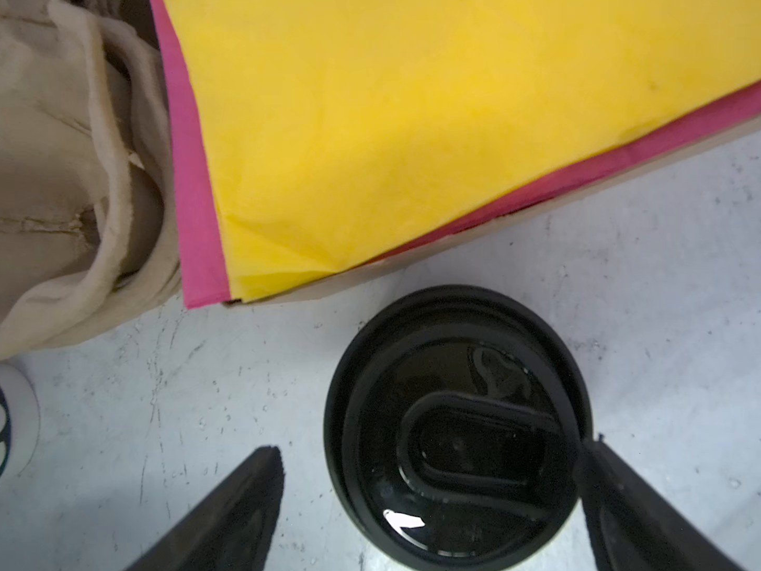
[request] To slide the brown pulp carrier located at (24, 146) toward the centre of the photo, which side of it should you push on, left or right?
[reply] left
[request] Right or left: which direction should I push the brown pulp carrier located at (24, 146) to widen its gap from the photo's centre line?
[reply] left
